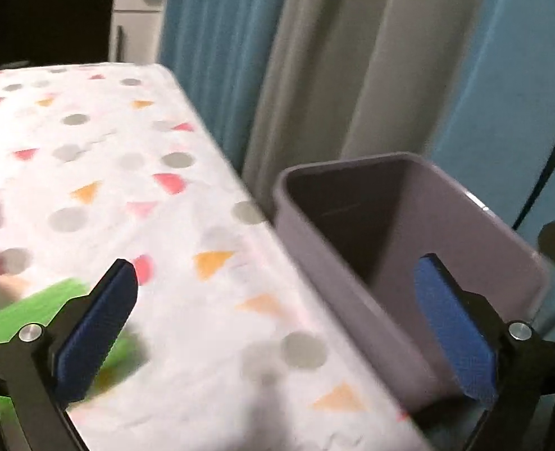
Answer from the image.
1. What's the distance to the spot at (296, 349) from the camera position? Use m. Digits only.
0.214
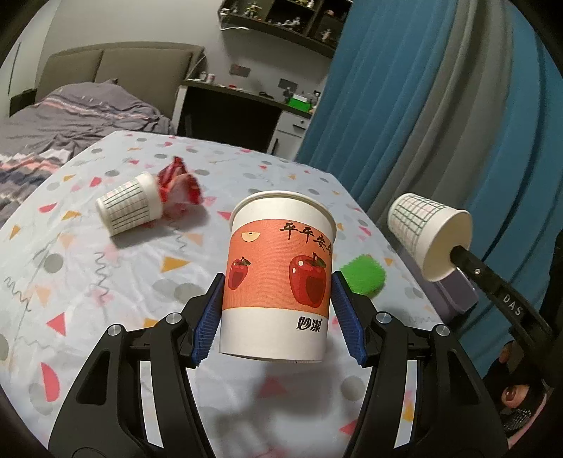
2. What's the distance to the spot at (108, 260) from the camera position? Use m. Digits only.
0.188
